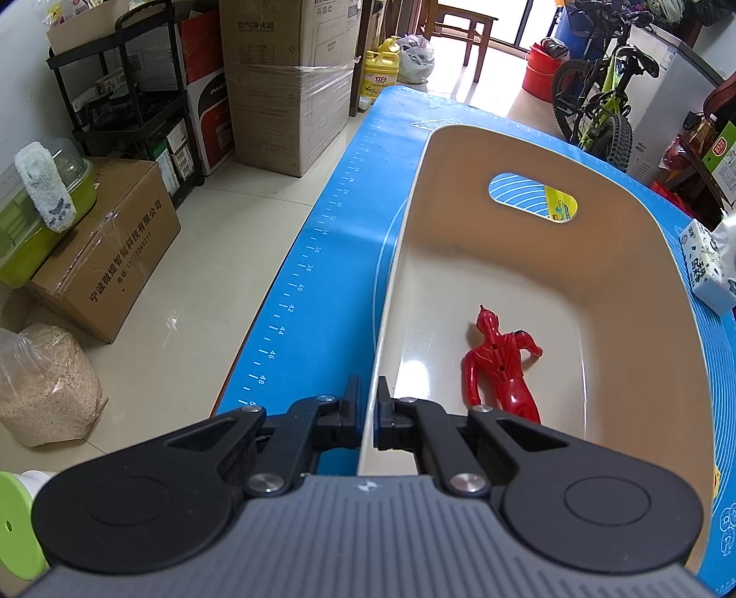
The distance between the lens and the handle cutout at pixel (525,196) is fourteen inches.
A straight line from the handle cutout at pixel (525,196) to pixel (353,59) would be thirty-seven inches long.
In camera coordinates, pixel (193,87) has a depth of twenty-eight inches.
